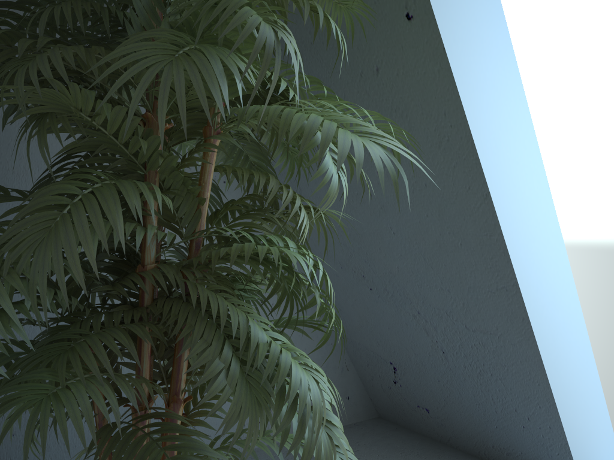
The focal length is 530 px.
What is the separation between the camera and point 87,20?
1083 mm

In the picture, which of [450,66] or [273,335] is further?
[450,66]

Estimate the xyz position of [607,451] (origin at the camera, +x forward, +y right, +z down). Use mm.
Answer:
(2251, 1271, 938)

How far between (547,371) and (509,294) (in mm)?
344

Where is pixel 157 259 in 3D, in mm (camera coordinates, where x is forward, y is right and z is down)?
(983, -277, 55)

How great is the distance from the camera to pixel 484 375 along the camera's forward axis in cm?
211

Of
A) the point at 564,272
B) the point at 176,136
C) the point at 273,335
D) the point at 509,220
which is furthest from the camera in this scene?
the point at 564,272

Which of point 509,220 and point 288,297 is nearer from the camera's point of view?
point 288,297

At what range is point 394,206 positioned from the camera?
190 cm

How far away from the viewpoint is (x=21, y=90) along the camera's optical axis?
65 cm

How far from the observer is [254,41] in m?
0.76

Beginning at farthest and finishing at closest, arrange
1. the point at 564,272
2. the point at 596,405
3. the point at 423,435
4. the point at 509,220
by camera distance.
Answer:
the point at 423,435 > the point at 596,405 > the point at 564,272 > the point at 509,220

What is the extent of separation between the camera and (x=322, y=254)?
7.91ft

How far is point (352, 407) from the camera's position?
112 inches

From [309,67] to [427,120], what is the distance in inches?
18.2

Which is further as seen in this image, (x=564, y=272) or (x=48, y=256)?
(x=564, y=272)

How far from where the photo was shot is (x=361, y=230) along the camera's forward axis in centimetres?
211

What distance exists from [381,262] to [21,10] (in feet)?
4.96

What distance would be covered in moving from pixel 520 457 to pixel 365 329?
0.85 metres

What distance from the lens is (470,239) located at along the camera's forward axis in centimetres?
174

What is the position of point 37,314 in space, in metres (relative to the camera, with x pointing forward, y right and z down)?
(0.68, -0.34, 0.11)

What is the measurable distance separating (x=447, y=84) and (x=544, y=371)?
1077mm

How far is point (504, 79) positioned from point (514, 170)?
0.92 feet
